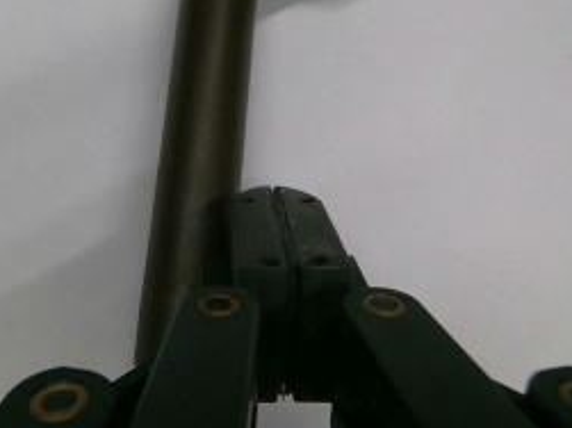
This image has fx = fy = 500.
### What distance separates the spot at pixel (x=327, y=73) from the camera? Report lengths in cm.
13.7cm

### How much distance separates the camera from the spot at pixel (x=231, y=87)? Report lengths in cm.
11.0cm

### How far off is the spot at pixel (x=352, y=19) from whoever took this picture? Report lengths in cm.
14.2cm

### Distance from camera to the spot at pixel (x=570, y=17) minus distance to the spot at pixel (x=244, y=155): what is it? Report lengths in cm.
3.4cm

### For the log: distance between the spot at pixel (x=231, y=87) and the spot at pixel (x=352, y=19)? Report lengths in cm.
5.1cm

### What is the true 3D distance from the spot at pixel (x=244, y=155) to the spot at pixel (x=251, y=219)? Report lengths in cm.
3.8cm

### Estimate how far the spot at pixel (x=327, y=73) lies from the spot at pixel (x=570, y=17) in the physical scene. Report lengths in cm.
8.2cm

### Less than 4cm between the lens and the spot at pixel (x=190, y=276)? (Y/N)
N

